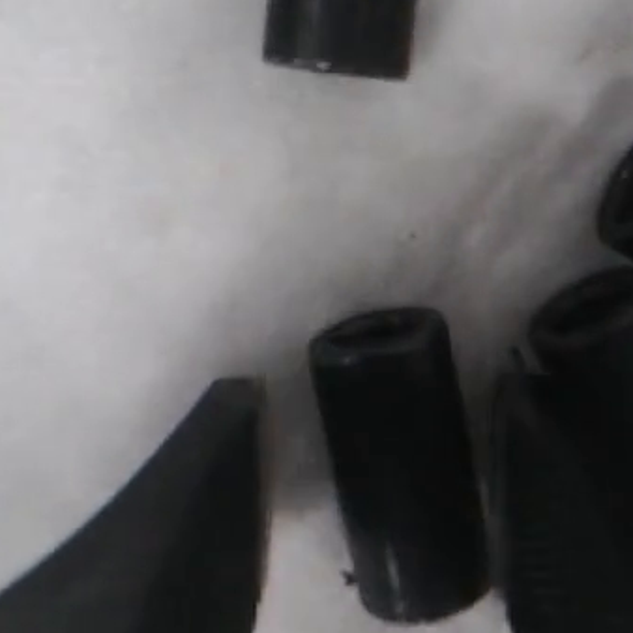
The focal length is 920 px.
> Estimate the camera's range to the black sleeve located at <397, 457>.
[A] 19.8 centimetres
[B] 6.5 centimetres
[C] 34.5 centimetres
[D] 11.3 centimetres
[D]
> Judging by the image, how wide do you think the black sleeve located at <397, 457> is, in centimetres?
1.8 centimetres
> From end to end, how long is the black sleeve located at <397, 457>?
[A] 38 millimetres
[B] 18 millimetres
[A]
